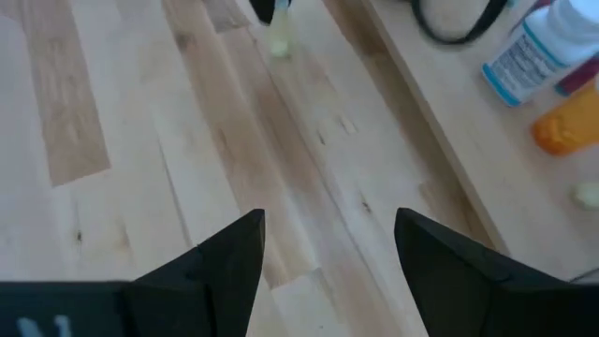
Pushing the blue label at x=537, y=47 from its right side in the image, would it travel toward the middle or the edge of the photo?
The middle
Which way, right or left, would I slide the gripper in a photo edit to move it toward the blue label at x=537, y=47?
Right
